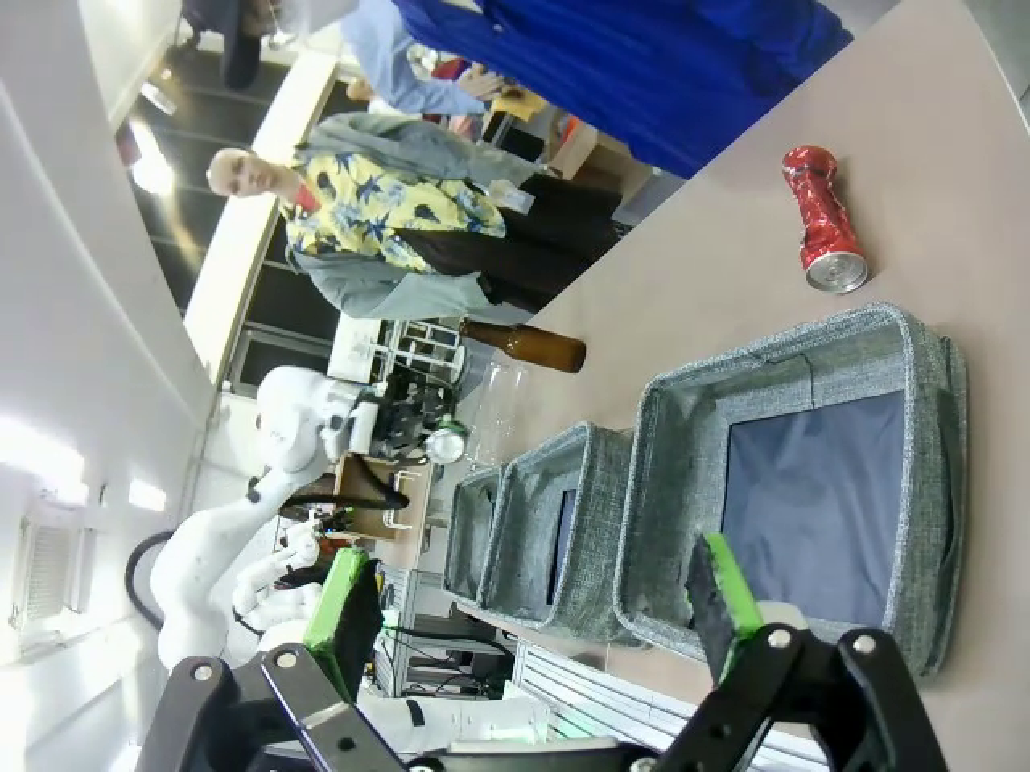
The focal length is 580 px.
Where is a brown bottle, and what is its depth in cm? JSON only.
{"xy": [527, 341], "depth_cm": 85.8}
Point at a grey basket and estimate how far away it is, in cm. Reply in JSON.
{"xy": [675, 484], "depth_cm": 52.9}
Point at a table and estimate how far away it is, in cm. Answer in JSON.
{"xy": [942, 153], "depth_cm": 32.7}
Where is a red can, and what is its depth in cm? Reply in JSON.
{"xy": [824, 242], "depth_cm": 39.0}
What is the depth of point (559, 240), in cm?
150.3
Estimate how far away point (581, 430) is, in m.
0.63
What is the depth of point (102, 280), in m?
2.60
